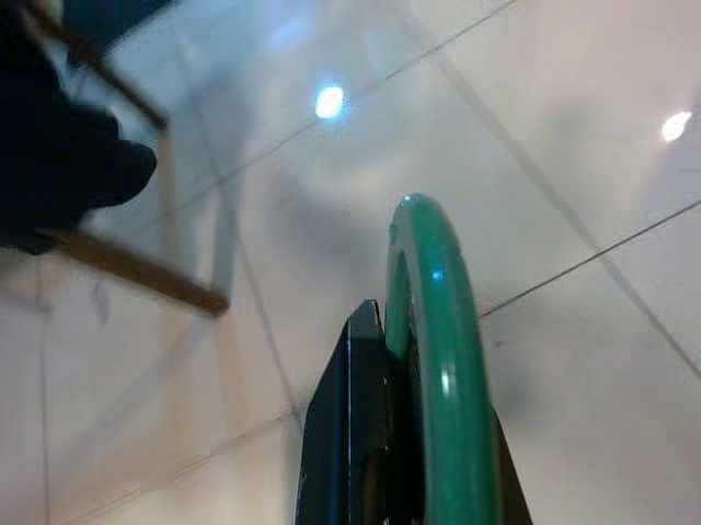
Point [647, 296] is at a depth of 68.9 centimetres.
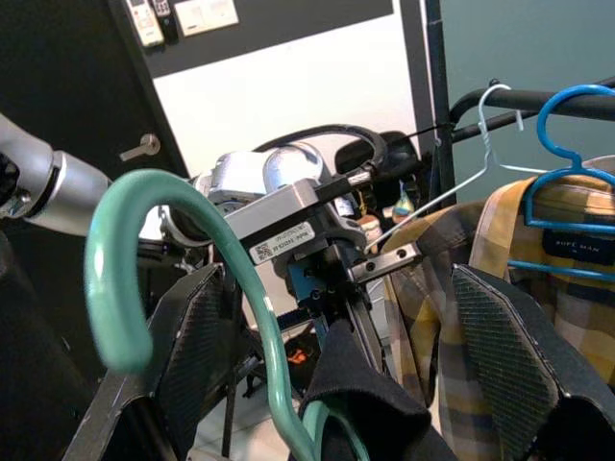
Point [96, 318] is at a depth of 6.2 centimetres.
